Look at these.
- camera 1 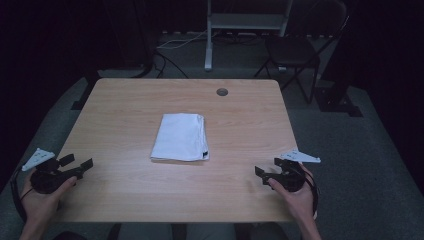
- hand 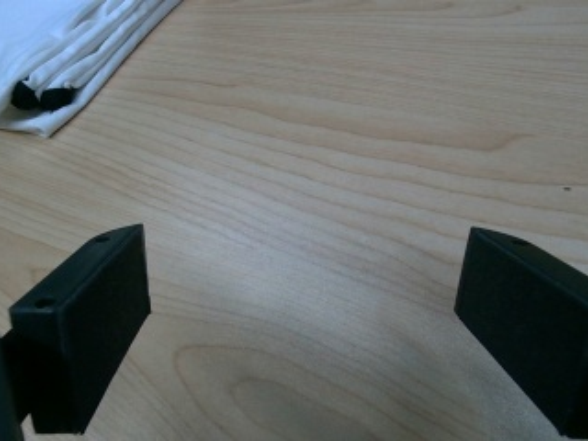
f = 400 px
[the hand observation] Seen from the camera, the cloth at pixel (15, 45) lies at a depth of 9.5 inches.
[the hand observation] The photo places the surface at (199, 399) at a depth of 4.5 inches.
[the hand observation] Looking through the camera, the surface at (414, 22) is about 8.6 inches away.
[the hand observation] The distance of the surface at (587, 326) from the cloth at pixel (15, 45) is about 12.3 inches.
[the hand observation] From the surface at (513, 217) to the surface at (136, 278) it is 4.7 inches.
